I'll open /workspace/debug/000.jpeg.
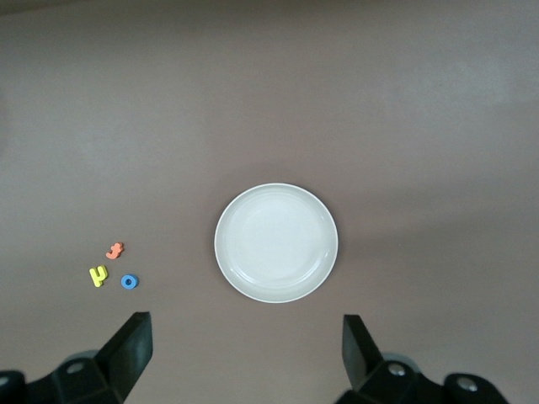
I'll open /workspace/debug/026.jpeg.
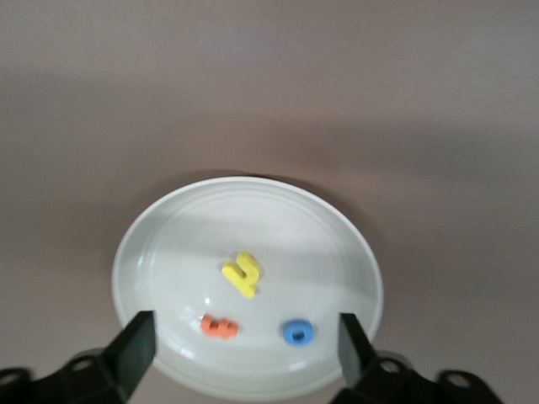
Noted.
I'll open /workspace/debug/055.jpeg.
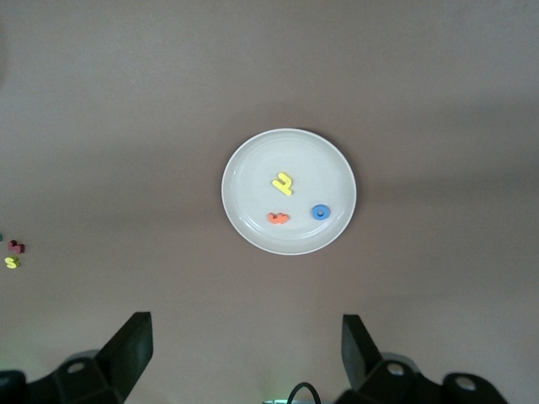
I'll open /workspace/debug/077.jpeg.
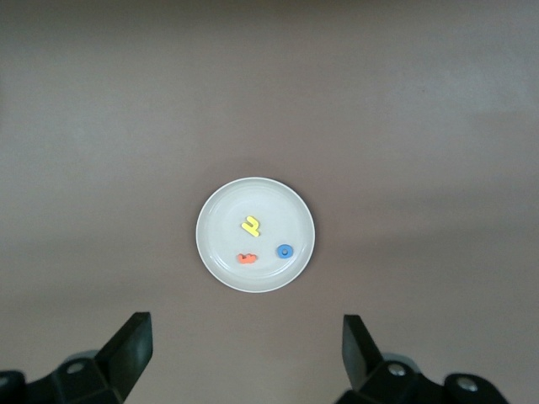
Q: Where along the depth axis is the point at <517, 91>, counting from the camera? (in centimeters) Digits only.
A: 52.2
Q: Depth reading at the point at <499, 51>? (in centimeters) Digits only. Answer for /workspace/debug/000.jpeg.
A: 50.2
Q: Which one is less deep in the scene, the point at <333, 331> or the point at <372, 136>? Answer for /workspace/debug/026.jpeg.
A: point at <372, 136>
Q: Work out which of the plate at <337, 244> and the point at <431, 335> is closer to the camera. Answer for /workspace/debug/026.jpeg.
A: plate at <337, 244>
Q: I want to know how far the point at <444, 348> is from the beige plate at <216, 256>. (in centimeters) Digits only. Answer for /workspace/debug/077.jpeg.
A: 45.0
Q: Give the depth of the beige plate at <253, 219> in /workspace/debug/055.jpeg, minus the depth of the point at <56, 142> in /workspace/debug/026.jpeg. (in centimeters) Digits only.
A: 29.4
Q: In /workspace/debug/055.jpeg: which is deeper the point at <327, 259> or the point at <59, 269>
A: point at <59, 269>
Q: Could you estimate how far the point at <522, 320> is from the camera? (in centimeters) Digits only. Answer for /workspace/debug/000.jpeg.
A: 56.4
